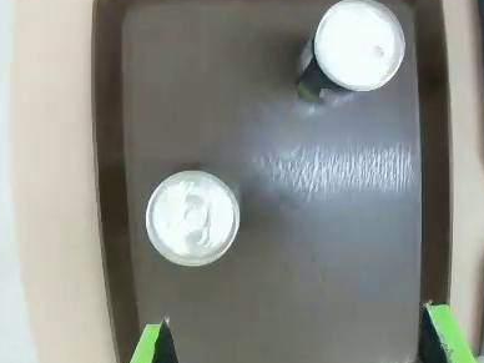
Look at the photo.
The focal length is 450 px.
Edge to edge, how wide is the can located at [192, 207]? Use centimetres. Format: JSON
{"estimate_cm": 5.3}

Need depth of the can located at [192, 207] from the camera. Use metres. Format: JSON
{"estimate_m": 0.249}

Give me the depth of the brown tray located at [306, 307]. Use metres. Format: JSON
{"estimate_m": 0.382}

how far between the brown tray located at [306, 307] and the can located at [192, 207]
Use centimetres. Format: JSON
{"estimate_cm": 17.8}

